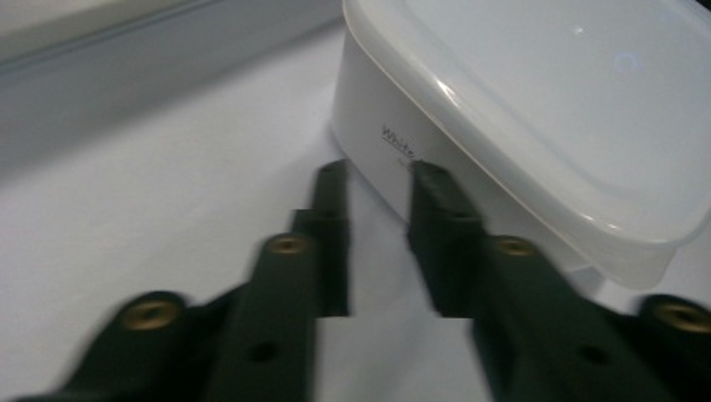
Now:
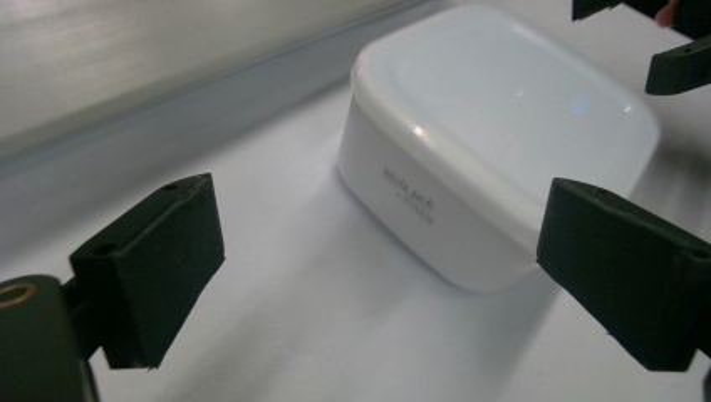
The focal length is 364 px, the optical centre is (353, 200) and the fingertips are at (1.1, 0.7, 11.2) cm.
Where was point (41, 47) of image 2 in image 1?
out of view
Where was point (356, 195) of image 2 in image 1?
[351, 160]
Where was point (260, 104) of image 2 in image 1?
[243, 42]
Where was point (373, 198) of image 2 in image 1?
[370, 164]
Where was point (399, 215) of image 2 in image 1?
[401, 189]
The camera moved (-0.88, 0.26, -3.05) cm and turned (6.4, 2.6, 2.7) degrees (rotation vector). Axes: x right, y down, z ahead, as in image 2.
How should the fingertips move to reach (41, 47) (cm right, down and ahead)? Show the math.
In image 1: out of view, so can't triangulate
Depth by eye ≈ 16.7 cm
Right of the camera ≈ -14.5 cm
Down from the camera ≈ -7.1 cm
Offset = (right, down, depth) − fingertips = (-14.5, -7.1, 16.7) − (1.1, 0.7, 11.2) = (-15.6, -7.8, 5.5) cm
Is that point where the fingertips would close? no
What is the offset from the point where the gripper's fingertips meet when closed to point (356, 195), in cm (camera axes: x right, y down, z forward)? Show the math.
In image 1: (351, 160)
Lens distortion: small
Without the rotation = (351, 160) rotated by (-6.4, -2.6, -2.7) degrees = (334, 201)
Shift in x = 334 − 356 = -22 px
Pixels from centre = 334 − 353 = -19 px
Depth = (focal length × move right − pixels from centre × move ahead) ÷ shift = (364 × (-0.88) − (-19) × (-3.05)) ÷ (-22) = (-320.32 − 57.95) ÷ (-22) = -378.27 ÷ (-22) = 17.2 cm
Right of the camera = (x − centre x) × depth ÷ focal length = (356 − 353) × 17.2 ÷ 364 = 0.1 cm
Down from the camera = (y − centre y) × depth ÷ focal length = (195 − 200) × 17.2 ÷ 364 = -0.2 cm
Offset = (right, down, depth) − fingertips = (0.1, -0.2, 17.2) − (1.1, 0.7, 11.2) = (-1.0, -0.9, 6.0) cm
Is that point where the fingertips would close? no
